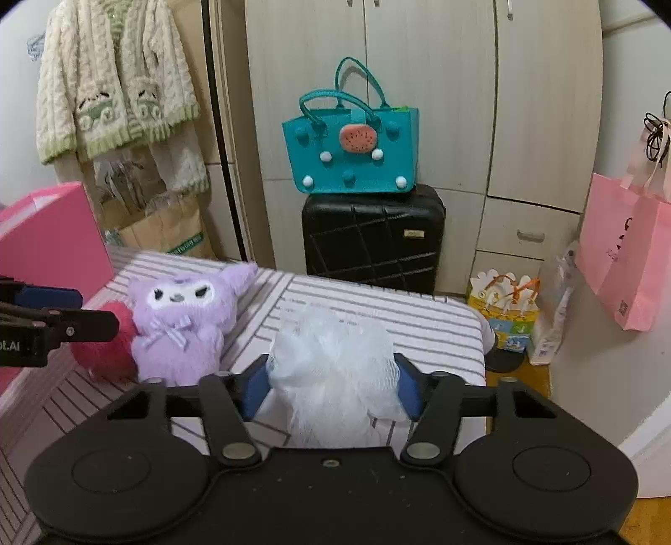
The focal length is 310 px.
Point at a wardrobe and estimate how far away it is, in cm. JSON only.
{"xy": [420, 63], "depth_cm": 62.9}
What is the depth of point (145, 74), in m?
0.70
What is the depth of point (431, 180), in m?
0.83
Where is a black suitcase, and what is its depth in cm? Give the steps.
Position in the image: (373, 239)
Opposite edges: (302, 222), (441, 241)
Size in the image = sqrt((441 - 302)^2 + (241 - 222)^2) = 140 px
Physical size ≈ 34.1 cm
Depth = focal length * physical size / size in the image = 310 * 34.1 / 140 = 75.5 cm
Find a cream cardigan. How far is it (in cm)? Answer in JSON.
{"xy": [113, 80], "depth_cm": 59.5}
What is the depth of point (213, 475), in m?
0.05
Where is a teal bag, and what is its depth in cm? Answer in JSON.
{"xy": [348, 151], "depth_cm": 64.8}
